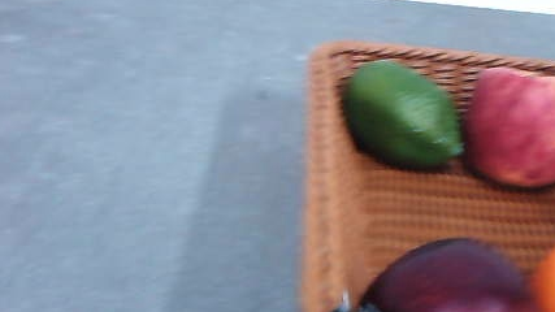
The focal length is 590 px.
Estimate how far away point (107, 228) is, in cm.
31.6
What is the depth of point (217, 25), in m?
0.57
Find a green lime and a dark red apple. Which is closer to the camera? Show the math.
Green lime: pixel (402, 118), depth: about 34.9 cm
Dark red apple: pixel (460, 303), depth: about 20.3 cm
Comparison: 20.3 < 34.9
Closer to the camera: dark red apple
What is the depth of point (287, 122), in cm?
43.1
